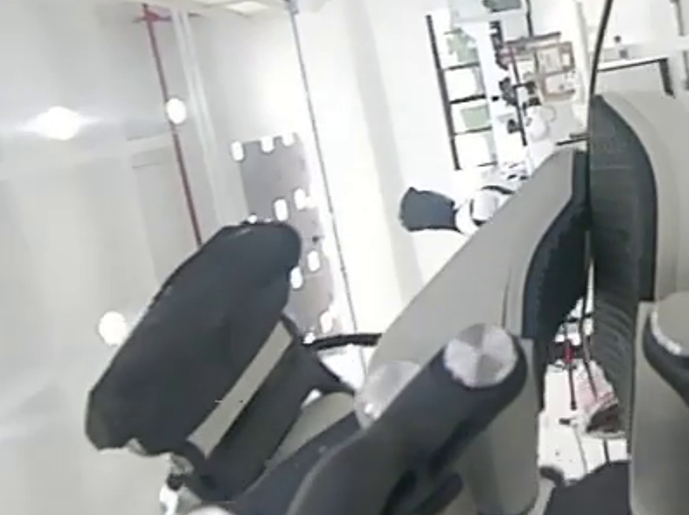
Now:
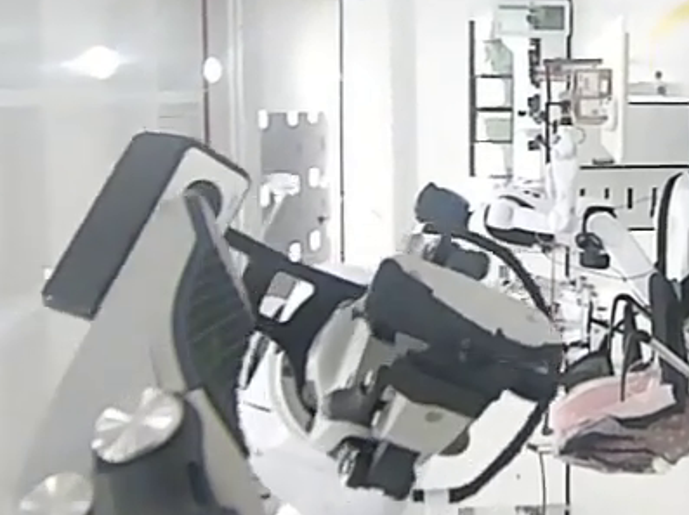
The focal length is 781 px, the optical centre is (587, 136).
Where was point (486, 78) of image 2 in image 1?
[454, 70]
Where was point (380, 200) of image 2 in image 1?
[370, 210]
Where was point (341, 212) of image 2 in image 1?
[334, 229]
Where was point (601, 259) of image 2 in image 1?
hidden
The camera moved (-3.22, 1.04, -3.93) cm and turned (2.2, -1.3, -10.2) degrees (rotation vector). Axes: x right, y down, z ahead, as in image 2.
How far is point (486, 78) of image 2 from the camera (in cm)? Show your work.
Match in image 1: (454, 70)
Lens distortion: small
Without the rotation = (454, 70) rotated by (-2.2, 1.3, 10.2) degrees = (483, 79)
Shift in x = 483 − 486 = -3 px, too small to triangulate
Depth by eye ≈ 730.3 cm
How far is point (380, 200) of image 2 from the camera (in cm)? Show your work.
Match in image 1: (370, 210)
Lens distortion: small
Without the rotation = (370, 210) rotated by (-2.2, 1.3, 10.2) degrees = (376, 202)
Shift in x = 376 − 380 = -4 px, too small to triangulate
Depth by eye ≈ 762.8 cm
